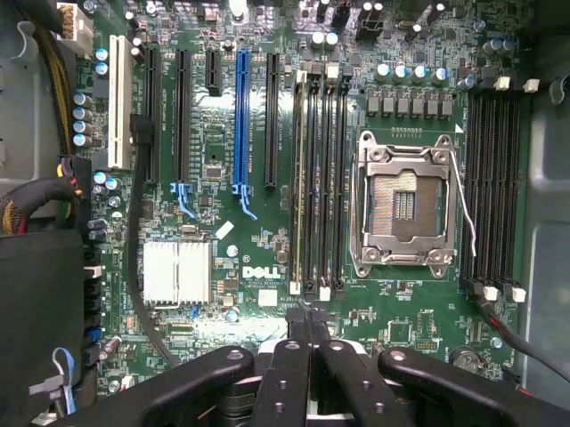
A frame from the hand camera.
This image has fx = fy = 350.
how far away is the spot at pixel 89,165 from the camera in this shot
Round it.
about 24 cm
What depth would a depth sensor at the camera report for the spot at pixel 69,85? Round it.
about 23 cm
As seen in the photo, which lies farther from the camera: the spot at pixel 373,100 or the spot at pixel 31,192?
the spot at pixel 373,100
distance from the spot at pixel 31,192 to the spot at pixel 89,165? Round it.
about 6 cm
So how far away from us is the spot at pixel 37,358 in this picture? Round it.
about 18 cm
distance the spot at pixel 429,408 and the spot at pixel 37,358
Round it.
about 19 cm
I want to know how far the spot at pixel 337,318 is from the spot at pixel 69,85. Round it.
about 24 cm
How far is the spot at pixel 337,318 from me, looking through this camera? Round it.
about 25 cm
